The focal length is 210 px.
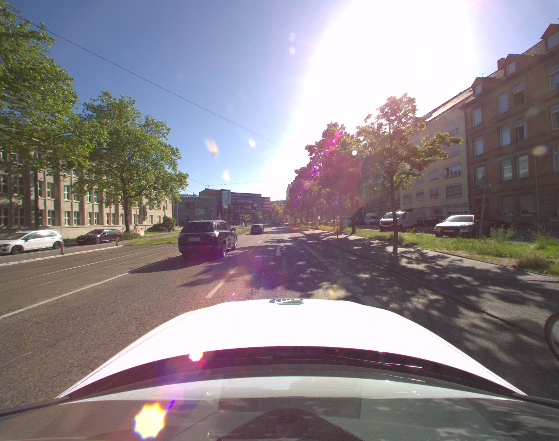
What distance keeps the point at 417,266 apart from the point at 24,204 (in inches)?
1504

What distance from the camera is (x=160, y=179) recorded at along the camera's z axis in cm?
2779

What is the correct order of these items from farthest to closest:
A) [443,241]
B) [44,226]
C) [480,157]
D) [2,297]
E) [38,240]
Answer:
[44,226], [480,157], [38,240], [443,241], [2,297]

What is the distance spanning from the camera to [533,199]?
19.5 meters

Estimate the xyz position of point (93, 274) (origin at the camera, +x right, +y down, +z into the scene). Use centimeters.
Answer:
(-653, 186, 720)

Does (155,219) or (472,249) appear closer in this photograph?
(472,249)

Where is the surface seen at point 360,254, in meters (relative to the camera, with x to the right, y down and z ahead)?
(3.37, 1.52, 9.18)

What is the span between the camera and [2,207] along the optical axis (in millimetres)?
22048

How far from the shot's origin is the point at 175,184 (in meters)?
31.7

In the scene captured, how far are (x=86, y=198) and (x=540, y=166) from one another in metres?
54.8

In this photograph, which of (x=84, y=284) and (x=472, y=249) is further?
(x=472, y=249)

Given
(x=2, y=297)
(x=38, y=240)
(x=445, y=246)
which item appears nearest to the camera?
(x=2, y=297)

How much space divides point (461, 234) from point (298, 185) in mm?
36868

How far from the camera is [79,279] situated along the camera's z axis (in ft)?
21.2

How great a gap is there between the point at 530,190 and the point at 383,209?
26167 mm

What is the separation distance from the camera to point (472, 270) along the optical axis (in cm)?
584

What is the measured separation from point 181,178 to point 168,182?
77.1 inches

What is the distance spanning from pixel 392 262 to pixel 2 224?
36.6 metres

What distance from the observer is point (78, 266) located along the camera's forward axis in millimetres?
8734

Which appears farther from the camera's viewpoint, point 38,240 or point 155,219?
point 155,219

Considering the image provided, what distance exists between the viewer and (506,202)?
22.0 metres

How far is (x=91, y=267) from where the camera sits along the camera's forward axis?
856cm

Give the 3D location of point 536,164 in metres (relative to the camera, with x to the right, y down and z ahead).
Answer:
(22.95, -4.95, 18.99)
